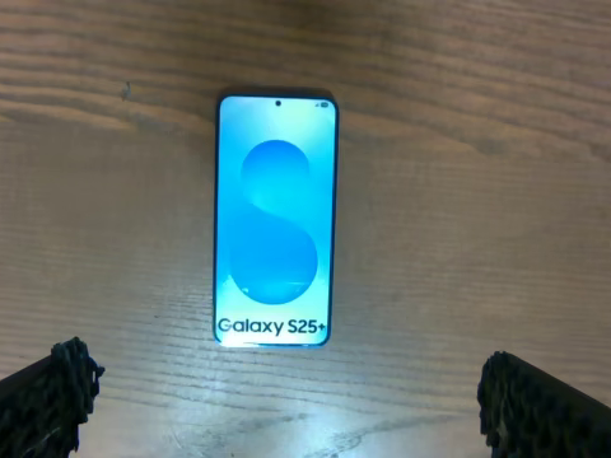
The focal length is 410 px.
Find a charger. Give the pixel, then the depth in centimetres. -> I can't spot any charger.
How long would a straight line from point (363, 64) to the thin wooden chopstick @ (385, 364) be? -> I can't find the thin wooden chopstick in this picture.
Where in the image can you see the phone? -> (274, 218)
